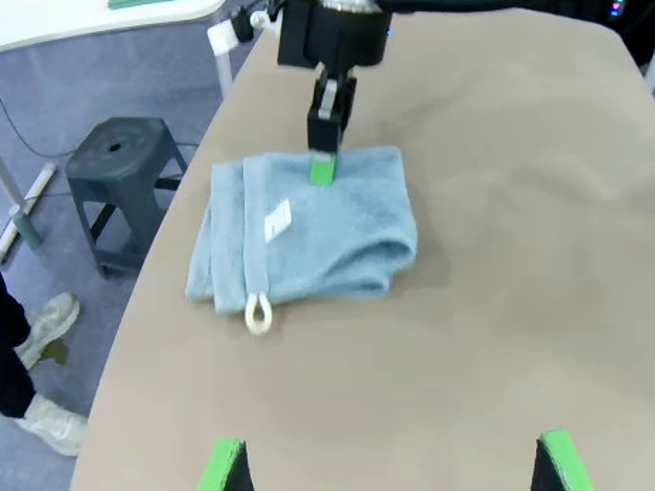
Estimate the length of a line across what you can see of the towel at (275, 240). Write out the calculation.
Physical size ≈ 20.3 cm
Edge pixels: (192, 258), (411, 213)
Apparent size = √((411 − 192)² + (258 − 213)²) = 224 px
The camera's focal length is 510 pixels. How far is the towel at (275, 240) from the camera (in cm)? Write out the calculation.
Depth = focal length × physical size ÷ apparent size = 510 × 20.3 ÷ 224 = 46.2 cm
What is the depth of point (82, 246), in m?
1.57
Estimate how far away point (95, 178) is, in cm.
116.2
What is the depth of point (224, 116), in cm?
57.2
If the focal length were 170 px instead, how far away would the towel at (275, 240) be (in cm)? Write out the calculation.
Depth = focal length × physical size ÷ apparent size = 170 × 20.3 ÷ 224 = 15.4 cm
